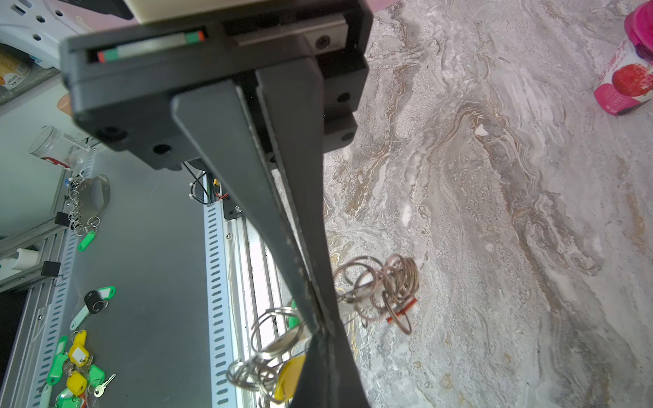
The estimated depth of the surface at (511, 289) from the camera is 0.300 m.
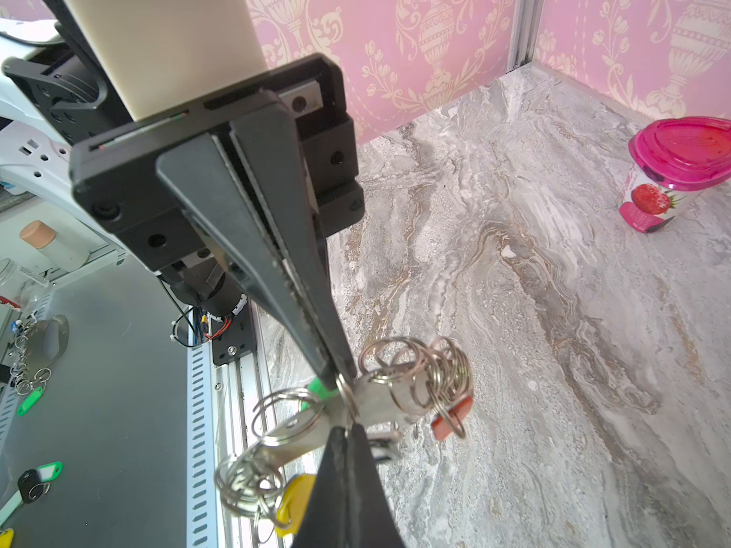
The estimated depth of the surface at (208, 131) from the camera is 0.093 m.
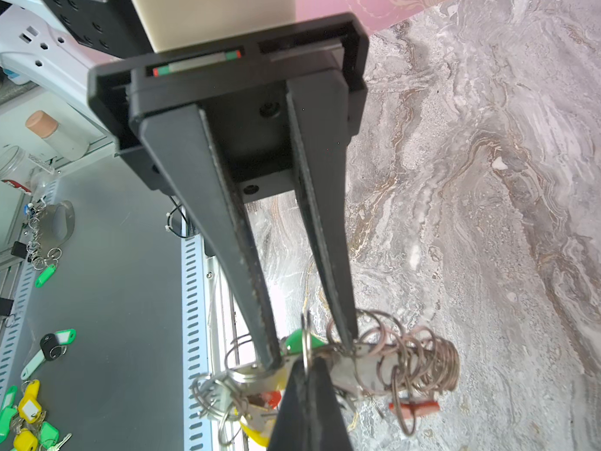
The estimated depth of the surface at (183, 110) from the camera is 0.091 m.
